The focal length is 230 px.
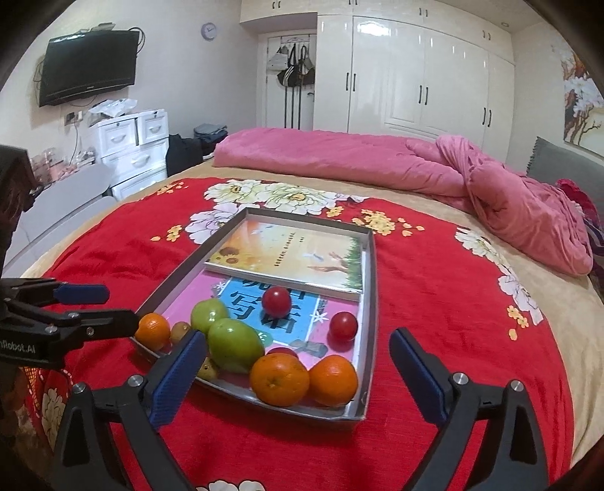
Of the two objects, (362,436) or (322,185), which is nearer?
(362,436)

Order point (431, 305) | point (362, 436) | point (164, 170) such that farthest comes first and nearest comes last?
point (164, 170)
point (431, 305)
point (362, 436)

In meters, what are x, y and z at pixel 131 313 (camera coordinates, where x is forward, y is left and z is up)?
(0.117, 0.107, -0.031)

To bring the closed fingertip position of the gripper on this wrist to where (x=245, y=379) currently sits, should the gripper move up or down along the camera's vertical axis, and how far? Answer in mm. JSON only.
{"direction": "down", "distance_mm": 62}

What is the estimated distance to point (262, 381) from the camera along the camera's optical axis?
0.136 metres

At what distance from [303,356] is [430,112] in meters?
2.762

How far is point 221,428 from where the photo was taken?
0.464 feet

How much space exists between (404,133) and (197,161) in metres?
2.118

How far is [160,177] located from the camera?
1.297 m

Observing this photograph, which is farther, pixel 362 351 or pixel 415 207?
pixel 415 207

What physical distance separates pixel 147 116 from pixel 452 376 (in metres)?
1.679

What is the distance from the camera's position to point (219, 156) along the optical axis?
0.768 metres

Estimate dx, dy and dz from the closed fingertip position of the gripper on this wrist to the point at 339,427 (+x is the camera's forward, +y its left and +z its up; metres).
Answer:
(0.011, -0.028, -0.085)

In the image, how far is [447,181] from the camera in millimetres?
599

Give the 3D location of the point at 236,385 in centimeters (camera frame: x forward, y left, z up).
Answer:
(17.1, 5.4, -10.3)

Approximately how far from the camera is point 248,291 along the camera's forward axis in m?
0.266

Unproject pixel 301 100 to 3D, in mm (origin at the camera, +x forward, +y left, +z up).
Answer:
(2653, -18, 2287)

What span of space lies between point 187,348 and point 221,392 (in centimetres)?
8.1

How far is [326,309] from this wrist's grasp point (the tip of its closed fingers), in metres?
0.127

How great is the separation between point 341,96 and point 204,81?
58.88 inches

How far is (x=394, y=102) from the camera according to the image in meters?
1.897

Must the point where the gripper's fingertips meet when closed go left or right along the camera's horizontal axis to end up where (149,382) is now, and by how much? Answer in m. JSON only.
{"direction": "left", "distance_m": 0.055}

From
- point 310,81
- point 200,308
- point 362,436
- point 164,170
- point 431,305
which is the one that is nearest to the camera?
point 362,436

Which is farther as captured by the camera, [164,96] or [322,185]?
[164,96]

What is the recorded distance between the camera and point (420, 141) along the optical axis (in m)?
0.935

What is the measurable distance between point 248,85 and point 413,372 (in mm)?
3509

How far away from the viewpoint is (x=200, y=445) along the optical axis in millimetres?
126
